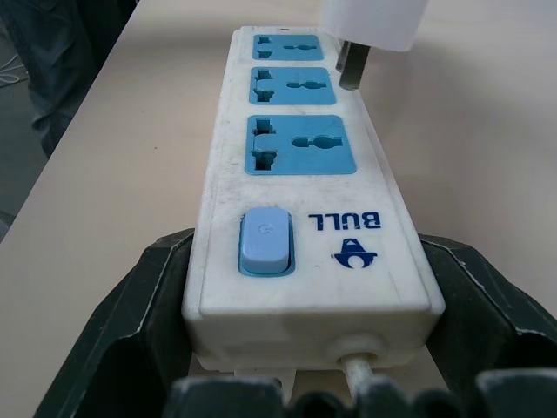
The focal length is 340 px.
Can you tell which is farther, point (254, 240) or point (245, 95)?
point (245, 95)

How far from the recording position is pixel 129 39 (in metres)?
0.21

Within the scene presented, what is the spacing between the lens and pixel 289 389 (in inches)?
3.21

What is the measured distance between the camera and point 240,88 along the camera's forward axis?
126 mm

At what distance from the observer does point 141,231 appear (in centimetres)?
11.2

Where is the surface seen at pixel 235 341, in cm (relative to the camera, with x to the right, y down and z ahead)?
(-0.8, 2.8, 7.2)

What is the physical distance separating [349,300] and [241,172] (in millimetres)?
45

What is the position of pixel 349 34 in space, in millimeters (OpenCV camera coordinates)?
(17, -39, 75)

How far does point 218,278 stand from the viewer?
70 mm

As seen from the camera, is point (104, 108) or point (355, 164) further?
point (104, 108)

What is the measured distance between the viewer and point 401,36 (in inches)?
2.90

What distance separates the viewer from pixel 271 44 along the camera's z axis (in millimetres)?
152

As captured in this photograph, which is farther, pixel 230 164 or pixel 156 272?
pixel 230 164

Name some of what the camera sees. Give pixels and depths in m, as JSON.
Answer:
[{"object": "glossy power strip", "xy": [299, 175], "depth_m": 0.093}]

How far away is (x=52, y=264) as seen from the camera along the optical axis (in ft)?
0.34

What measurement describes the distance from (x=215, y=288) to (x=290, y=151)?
1.94 inches

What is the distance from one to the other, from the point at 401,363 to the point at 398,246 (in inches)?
1.10

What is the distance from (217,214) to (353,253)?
0.03 metres
